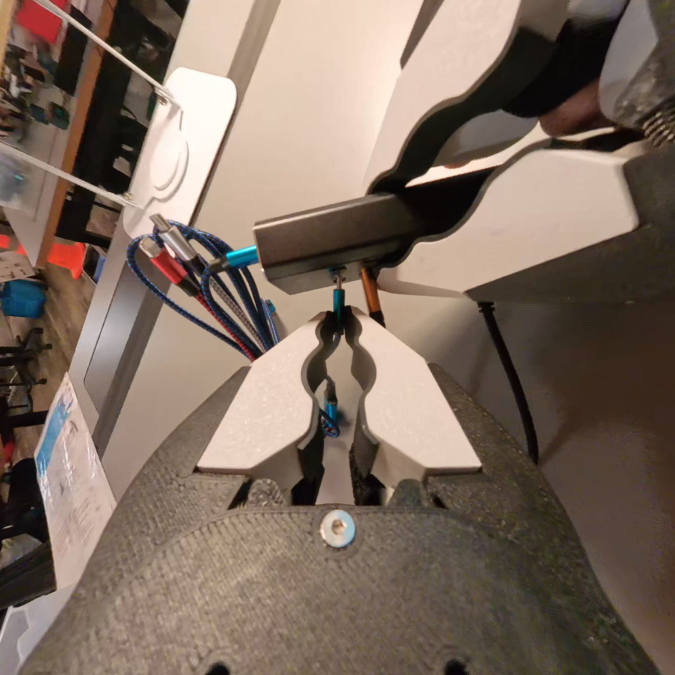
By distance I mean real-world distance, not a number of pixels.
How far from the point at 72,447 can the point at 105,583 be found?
604 mm

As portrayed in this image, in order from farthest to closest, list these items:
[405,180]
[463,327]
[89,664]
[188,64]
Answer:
[188,64], [463,327], [405,180], [89,664]

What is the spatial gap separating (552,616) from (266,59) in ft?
1.376

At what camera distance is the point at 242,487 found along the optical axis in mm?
61

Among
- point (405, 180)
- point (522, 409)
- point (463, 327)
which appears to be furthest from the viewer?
point (463, 327)

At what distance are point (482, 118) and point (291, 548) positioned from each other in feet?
0.422

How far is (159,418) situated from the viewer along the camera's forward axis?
0.351m

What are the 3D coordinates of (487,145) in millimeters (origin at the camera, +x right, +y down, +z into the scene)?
(58, -74, 109)

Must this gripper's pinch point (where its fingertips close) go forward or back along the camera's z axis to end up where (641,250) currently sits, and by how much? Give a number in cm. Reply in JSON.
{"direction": "back", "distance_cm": 10.0}

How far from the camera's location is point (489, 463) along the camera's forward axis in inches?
2.56

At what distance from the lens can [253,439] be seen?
0.071 m

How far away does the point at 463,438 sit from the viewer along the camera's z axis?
71 mm

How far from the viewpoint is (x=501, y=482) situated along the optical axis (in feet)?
0.201

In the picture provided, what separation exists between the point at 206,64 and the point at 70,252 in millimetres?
3352

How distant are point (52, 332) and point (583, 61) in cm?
433.4

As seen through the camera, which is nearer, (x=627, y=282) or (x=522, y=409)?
(x=627, y=282)

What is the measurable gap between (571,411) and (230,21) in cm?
50.1

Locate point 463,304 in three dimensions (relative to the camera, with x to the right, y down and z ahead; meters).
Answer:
(0.081, -0.021, 0.181)

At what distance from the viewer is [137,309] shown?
0.395 m

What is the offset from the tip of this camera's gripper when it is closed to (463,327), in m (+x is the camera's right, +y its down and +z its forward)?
(0.080, 0.009, 0.028)

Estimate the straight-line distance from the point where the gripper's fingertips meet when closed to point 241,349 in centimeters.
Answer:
6.2

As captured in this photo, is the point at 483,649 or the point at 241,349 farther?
the point at 241,349

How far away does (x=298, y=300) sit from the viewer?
0.822 ft

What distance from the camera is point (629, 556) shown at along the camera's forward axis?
13.7 cm

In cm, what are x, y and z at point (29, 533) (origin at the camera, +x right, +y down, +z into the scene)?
(-167.8, 107.0, 154.3)

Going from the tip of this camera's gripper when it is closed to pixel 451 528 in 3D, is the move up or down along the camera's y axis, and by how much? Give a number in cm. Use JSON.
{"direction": "down", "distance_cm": 5.0}

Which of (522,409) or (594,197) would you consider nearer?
(594,197)
